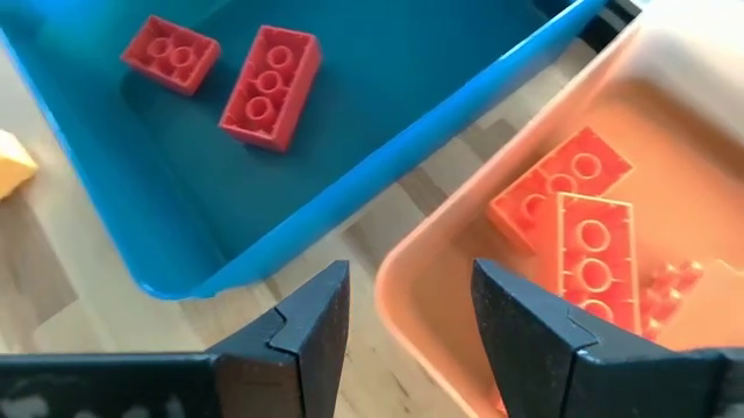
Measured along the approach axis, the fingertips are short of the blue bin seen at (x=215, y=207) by 4 inches.
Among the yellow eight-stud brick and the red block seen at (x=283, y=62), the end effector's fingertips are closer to the red block.
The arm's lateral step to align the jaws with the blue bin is 4 inches to the left.
